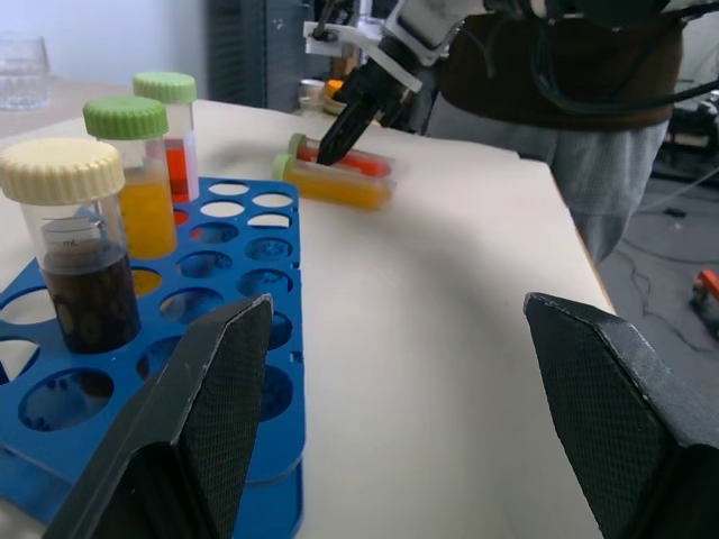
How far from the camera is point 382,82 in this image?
40.0 cm

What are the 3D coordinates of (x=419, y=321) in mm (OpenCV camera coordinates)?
(37, 31, 277)

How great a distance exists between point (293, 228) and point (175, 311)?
0.302 feet

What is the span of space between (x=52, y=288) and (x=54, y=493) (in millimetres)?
76

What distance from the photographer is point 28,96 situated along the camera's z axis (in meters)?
0.566

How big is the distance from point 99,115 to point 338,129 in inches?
10.34

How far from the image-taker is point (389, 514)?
171 mm

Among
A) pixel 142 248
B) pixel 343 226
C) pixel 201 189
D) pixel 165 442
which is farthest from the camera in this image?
pixel 343 226

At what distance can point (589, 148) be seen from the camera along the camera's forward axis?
73.5cm

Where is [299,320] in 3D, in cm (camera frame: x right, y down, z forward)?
(-2.7, 2.2, 19.7)

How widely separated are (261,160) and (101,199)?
1.190 feet

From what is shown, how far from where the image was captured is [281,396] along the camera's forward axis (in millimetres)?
169

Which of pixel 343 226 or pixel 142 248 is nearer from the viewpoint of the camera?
pixel 142 248

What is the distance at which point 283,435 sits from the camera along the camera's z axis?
14.6cm

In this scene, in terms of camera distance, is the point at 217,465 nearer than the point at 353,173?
Yes

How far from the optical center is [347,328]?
0.265 metres

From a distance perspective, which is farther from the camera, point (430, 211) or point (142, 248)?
point (430, 211)

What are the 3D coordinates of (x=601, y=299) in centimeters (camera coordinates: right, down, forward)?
(17.8, 2.0, 32.5)

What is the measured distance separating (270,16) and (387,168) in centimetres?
86.3

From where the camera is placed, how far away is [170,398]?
62 mm

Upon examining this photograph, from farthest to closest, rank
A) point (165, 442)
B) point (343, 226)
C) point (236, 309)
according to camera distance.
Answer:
point (343, 226) → point (236, 309) → point (165, 442)

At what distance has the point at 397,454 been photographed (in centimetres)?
19.5

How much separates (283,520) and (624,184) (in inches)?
31.93
